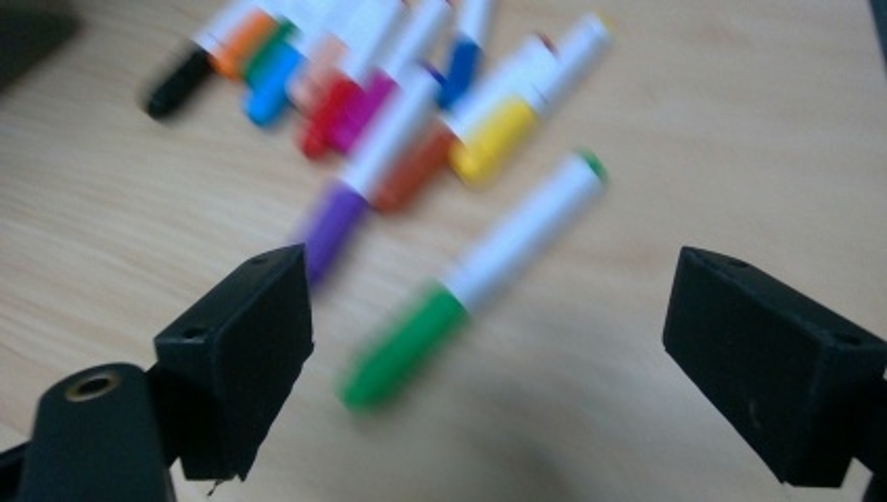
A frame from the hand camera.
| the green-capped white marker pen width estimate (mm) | 16 |
